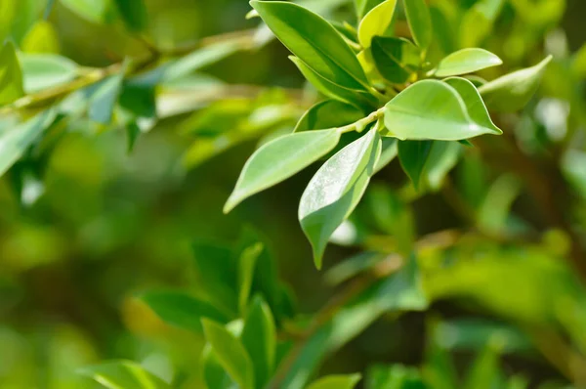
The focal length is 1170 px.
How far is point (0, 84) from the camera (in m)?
0.634
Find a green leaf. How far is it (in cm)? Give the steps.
Position in the image: (337, 191)
Endpoints: (313, 259), (373, 129)
Apparent span = √((373 − 313)² + (259 − 129)²) = 143 px
Physical span ≈ 6.0 cm
Depth = focal length × physical span ÷ apparent span = 1170 × 6.0 ÷ 143 = 49.1 cm
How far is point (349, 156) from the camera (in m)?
0.496
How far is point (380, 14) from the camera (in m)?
0.535
